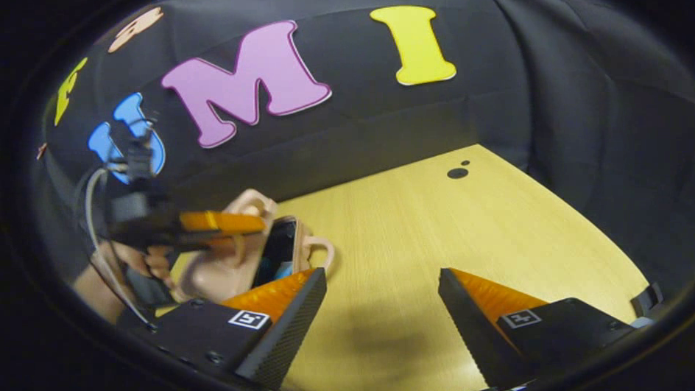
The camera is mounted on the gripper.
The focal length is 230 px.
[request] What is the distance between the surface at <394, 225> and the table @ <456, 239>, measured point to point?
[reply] Roughly 14.1 centimetres
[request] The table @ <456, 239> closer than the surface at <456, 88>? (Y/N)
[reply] Y
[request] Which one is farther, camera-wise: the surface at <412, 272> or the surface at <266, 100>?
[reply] The surface at <266, 100>
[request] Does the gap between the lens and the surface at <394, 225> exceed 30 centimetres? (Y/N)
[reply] Y
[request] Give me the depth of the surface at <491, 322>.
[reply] Roughly 6.1 centimetres
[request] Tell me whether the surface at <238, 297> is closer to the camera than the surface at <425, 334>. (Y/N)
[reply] Y
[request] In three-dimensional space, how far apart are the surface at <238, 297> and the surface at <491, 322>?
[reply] Roughly 12.3 centimetres
